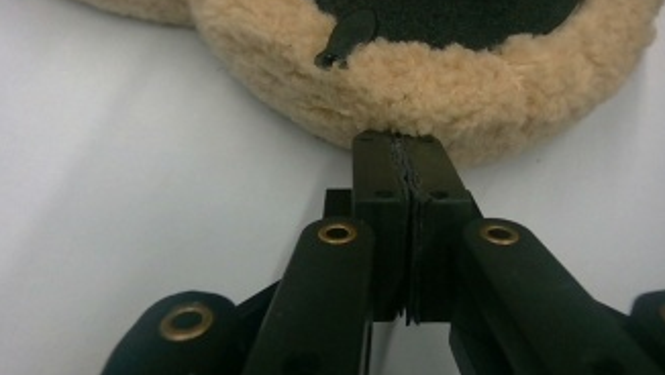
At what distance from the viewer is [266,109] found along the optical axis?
0.410ft

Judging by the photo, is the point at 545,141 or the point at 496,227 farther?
the point at 545,141

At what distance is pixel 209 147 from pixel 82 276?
0.137ft

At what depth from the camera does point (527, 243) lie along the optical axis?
0.232 ft

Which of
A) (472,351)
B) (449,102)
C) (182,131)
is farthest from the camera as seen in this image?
(182,131)

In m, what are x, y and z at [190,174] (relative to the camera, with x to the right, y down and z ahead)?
(-0.036, -0.003, 0.116)

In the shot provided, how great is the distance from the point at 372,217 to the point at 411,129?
3.1 cm

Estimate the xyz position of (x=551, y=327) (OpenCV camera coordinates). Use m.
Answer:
(0.028, 0.018, 0.054)

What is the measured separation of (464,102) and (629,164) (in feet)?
0.189

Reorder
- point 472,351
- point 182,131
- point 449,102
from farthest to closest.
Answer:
point 182,131, point 449,102, point 472,351

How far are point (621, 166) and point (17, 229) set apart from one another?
0.154m

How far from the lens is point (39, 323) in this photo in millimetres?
100

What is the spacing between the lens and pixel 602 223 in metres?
0.110

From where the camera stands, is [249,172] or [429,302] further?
[249,172]

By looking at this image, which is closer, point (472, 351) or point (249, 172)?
point (472, 351)

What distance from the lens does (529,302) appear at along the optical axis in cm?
5.8

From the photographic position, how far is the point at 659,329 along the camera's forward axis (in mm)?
55

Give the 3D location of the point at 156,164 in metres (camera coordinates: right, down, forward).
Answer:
(-0.045, -0.006, 0.116)

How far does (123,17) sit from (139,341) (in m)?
0.110

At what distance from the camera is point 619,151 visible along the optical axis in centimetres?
12.0

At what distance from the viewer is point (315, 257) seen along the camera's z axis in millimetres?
71

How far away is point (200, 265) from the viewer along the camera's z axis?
4.20 inches
